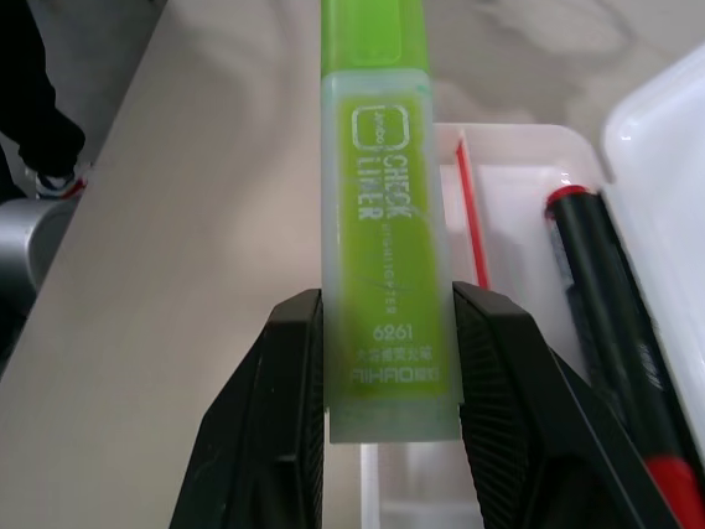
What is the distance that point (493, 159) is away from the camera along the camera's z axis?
21.2 centimetres

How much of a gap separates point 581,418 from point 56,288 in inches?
7.28

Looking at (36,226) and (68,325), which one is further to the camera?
(36,226)

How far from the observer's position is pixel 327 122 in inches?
4.06

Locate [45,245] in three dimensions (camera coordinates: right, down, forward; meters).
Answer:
(-0.203, -0.012, 0.317)

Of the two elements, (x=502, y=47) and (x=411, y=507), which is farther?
(x=502, y=47)

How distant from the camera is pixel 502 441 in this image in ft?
0.219

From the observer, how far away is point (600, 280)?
0.170 m

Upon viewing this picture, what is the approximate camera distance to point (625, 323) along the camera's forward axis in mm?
159

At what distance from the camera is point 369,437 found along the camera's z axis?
0.083 metres

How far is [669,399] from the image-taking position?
0.145 m

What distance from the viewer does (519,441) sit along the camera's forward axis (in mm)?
62

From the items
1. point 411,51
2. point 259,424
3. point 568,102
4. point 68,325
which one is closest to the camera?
point 259,424

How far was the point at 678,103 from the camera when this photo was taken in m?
0.170

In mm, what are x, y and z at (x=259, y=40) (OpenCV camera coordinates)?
(-52, -125, 270)

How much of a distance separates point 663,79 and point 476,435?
16.8cm

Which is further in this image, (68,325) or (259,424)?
(68,325)

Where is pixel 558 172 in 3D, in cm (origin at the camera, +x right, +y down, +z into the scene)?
(8.8, -3.9, 20.9)

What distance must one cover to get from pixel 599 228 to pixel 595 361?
51mm

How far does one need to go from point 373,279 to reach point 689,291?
0.396 feet

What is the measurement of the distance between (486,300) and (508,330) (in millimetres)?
12

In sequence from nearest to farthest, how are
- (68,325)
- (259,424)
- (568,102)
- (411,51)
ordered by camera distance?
(259,424), (411,51), (68,325), (568,102)

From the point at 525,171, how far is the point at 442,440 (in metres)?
0.157
